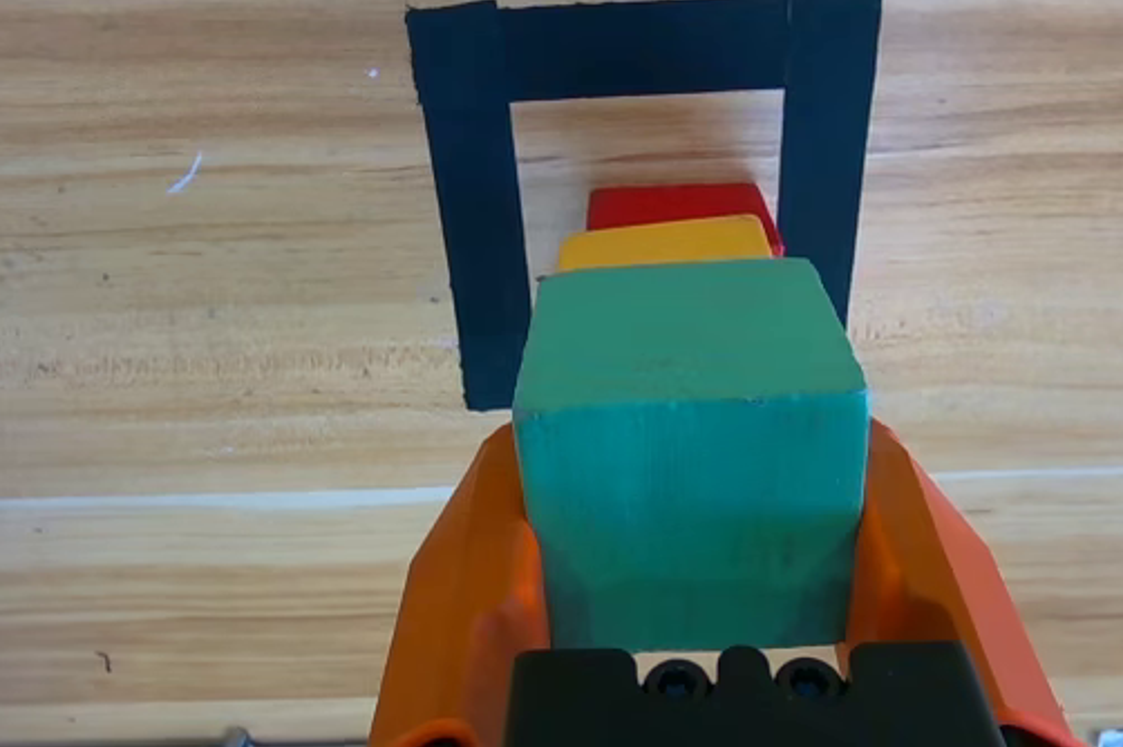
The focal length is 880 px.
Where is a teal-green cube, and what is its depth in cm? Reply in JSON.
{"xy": [692, 405], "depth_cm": 10.4}
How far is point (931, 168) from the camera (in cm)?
20.7
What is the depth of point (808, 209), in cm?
21.3
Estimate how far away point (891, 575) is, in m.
0.103
